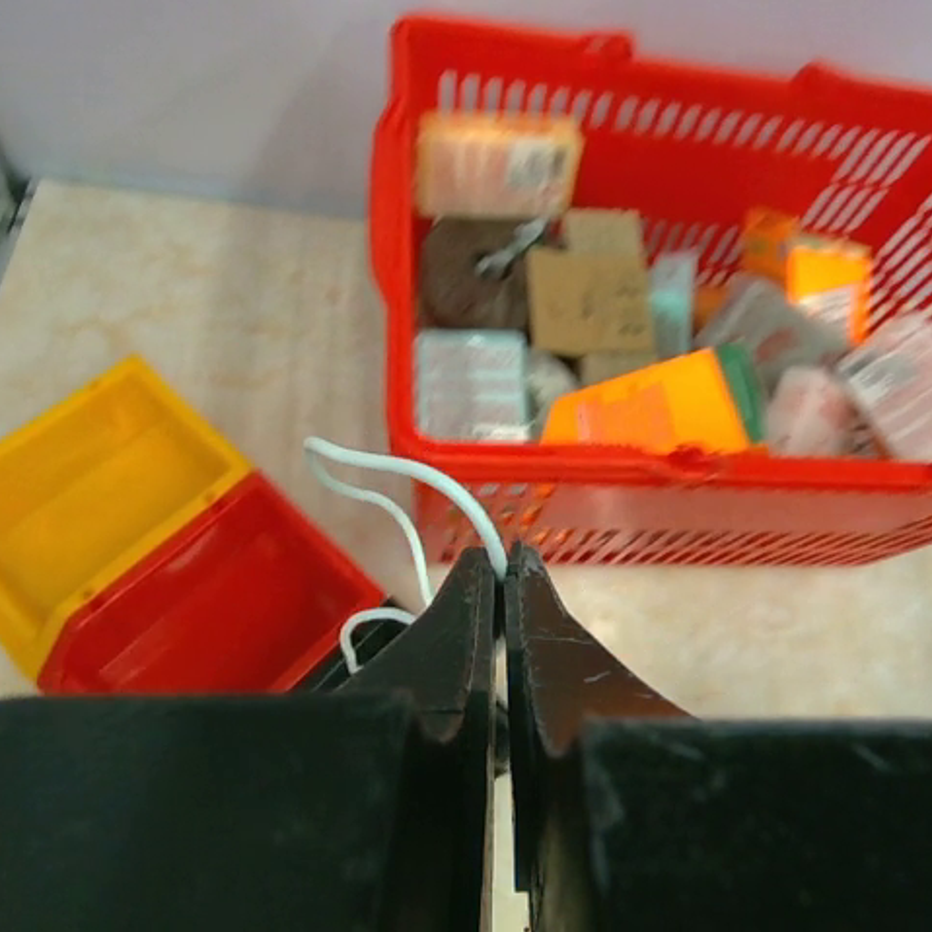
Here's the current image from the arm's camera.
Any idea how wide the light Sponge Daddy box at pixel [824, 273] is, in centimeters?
About 5.9cm
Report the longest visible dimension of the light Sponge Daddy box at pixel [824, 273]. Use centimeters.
About 11.5cm
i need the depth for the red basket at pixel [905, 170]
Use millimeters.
About 593mm
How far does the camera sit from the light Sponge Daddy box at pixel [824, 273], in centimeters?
About 57.4cm
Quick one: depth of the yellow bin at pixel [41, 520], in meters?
About 0.521m
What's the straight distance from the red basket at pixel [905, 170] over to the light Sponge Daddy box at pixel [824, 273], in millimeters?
About 115mm
